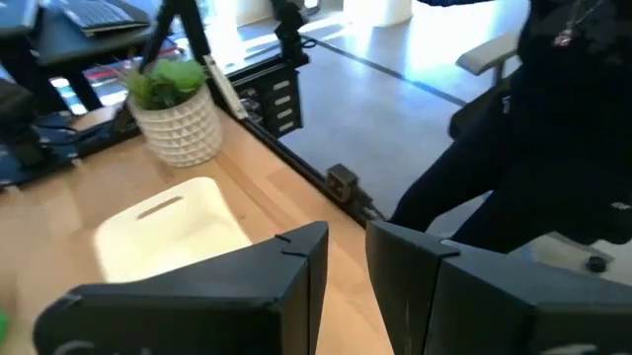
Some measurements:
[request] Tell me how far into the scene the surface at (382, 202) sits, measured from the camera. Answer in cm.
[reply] 165.3 centimeters
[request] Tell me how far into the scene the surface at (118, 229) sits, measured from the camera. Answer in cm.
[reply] 36.2 centimeters
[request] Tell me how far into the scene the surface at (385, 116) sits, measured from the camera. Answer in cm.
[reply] 229.9 centimeters
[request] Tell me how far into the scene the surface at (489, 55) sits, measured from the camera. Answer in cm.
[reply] 96.8 centimeters
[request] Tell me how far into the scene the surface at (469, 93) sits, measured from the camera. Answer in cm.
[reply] 249.0 centimeters
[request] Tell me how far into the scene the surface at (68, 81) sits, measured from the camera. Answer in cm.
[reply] 88.1 centimeters
